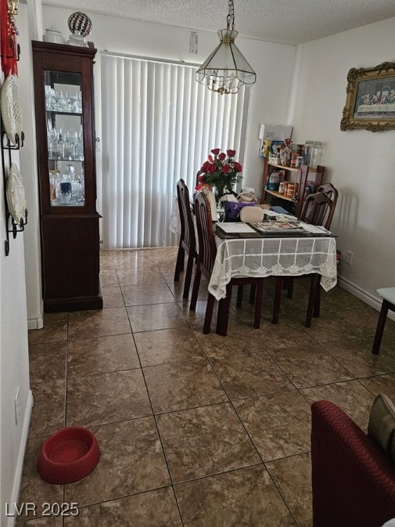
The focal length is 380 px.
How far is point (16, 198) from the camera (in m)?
1.400
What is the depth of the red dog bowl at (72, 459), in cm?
171.6
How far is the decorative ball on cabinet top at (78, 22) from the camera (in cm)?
291.2
